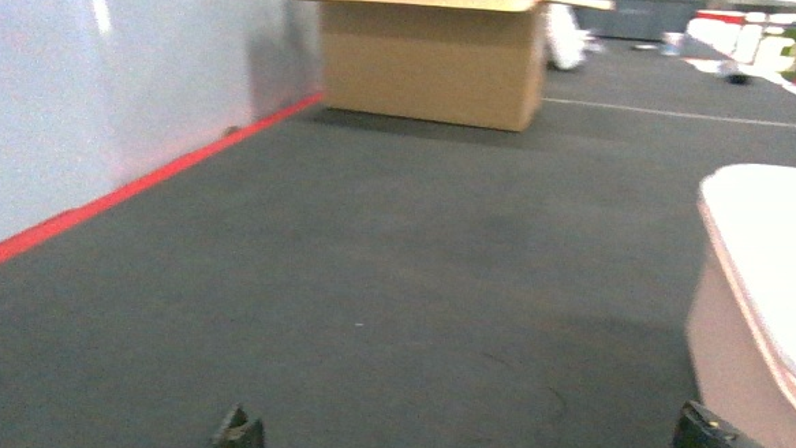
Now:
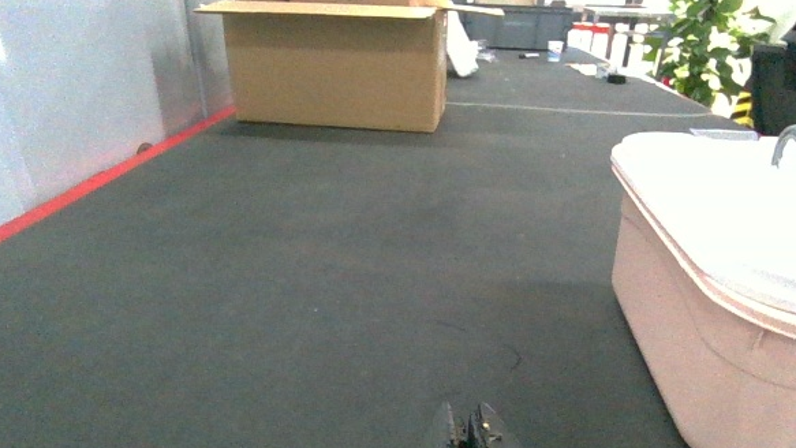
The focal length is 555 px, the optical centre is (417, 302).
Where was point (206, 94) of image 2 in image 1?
[298, 79]
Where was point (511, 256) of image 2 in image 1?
[578, 282]
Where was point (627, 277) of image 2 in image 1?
[701, 330]
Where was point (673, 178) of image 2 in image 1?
[768, 230]
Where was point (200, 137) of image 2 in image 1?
[285, 122]
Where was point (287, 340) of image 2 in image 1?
[324, 356]
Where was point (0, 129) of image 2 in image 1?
[96, 110]
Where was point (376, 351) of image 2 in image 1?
[411, 380]
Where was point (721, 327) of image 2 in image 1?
out of view
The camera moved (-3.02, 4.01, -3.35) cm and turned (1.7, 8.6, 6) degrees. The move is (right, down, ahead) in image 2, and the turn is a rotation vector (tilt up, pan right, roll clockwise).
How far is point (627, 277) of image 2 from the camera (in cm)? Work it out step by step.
Same point in image 1: (701, 330)
Lens distortion: small
Without the rotation = (701, 330) rotated by (-1.7, -8.6, -6) degrees = (605, 320)
Shift in y = 320 - 277 = 43 px
Pixels from centre = 320 - 302 = 18 px
Depth = (focal length × move down - pixels from centre × move ahead) / shift = (555 × 4.01 - 18 × (-3.35)) / 43 = (2225.55 - (-60.3)) / 43 = 2285.85 / 43 = 53.2 cm
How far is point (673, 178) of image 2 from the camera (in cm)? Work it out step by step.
Same point in image 1: (768, 230)
Lens distortion: small
Without the rotation = (768, 230) rotated by (-1.7, -8.6, -6) degrees = (652, 222)
Shift in y = 222 - 178 = 44 px
Pixels from centre = 222 - 302 = -80 px
Depth = (focal length × move down - pixels from centre × move ahead) / shift = (555 × 4.01 - (-80) × (-3.35)) / 44 = (2225.55 - 268) / 44 = 1957.55 / 44 = 44.5 cm
